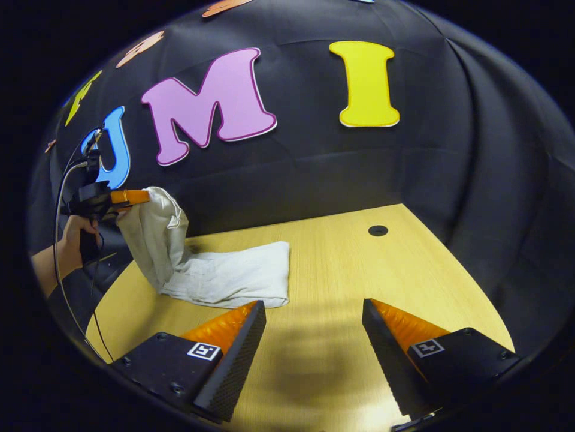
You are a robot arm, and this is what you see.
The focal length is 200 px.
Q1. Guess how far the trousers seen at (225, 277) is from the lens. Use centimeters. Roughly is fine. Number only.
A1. 40

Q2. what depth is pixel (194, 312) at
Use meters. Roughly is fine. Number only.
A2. 0.35

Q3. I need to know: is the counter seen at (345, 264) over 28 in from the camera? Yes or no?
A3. no

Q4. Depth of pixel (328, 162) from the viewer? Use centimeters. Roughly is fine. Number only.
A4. 49

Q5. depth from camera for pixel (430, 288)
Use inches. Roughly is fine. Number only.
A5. 10

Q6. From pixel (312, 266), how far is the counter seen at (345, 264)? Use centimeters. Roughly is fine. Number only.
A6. 8

